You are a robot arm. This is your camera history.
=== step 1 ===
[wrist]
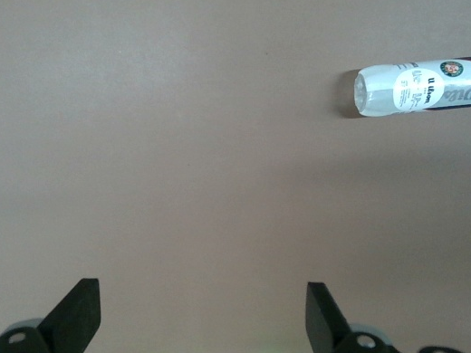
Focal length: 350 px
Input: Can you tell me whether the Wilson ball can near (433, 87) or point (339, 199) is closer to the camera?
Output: the Wilson ball can near (433, 87)
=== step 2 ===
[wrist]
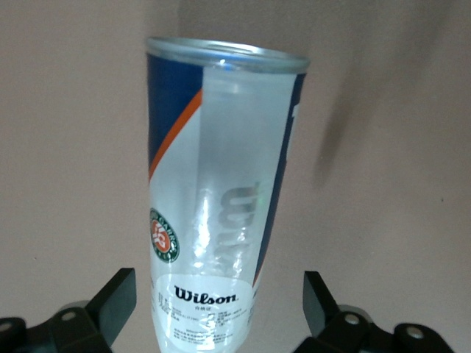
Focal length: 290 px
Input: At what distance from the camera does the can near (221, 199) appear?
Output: 12.5 centimetres
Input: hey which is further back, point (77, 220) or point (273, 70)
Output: point (77, 220)
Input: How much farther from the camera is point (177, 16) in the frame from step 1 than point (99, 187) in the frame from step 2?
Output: 32.5 centimetres
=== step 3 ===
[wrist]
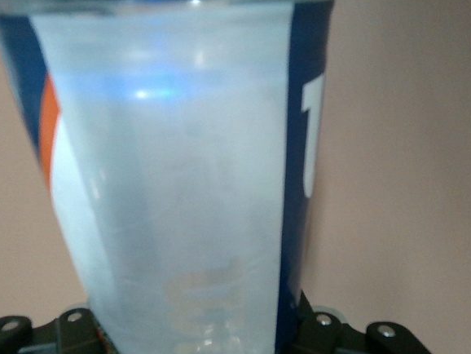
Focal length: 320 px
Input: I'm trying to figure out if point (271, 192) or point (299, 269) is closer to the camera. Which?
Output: point (271, 192)
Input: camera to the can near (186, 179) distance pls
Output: 10.8 centimetres
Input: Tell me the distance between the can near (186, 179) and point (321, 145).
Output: 15.0 centimetres
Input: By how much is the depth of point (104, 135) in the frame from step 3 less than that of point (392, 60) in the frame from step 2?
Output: 5.0 centimetres
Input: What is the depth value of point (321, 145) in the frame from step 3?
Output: 23.3 centimetres
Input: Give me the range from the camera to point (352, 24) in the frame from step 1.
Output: 53.9 centimetres
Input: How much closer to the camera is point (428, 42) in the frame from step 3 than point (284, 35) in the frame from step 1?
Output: 32.6 centimetres
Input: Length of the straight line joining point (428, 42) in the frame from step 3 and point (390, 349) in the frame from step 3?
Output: 20.9 centimetres
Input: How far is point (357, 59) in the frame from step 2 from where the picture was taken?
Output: 16.1 centimetres
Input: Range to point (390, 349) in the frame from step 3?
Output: 9.6 centimetres
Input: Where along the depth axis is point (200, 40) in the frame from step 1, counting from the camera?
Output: 54.8 centimetres
